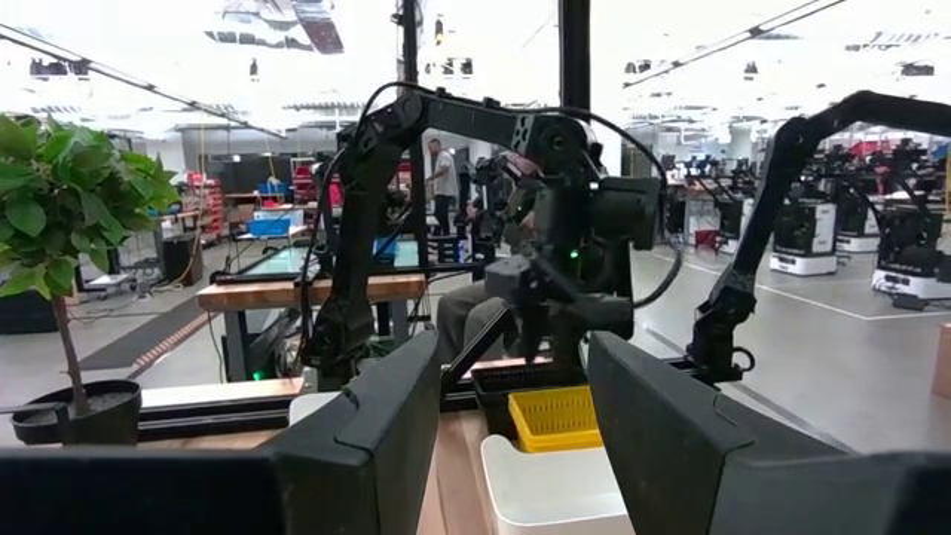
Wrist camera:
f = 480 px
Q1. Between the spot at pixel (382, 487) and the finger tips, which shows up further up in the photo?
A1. the finger tips

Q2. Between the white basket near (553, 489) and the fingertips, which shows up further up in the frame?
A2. the fingertips

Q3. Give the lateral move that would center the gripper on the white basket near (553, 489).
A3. 2.5in right

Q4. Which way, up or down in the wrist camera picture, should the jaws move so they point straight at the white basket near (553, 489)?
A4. down

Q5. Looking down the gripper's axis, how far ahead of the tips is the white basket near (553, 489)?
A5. 11.2in

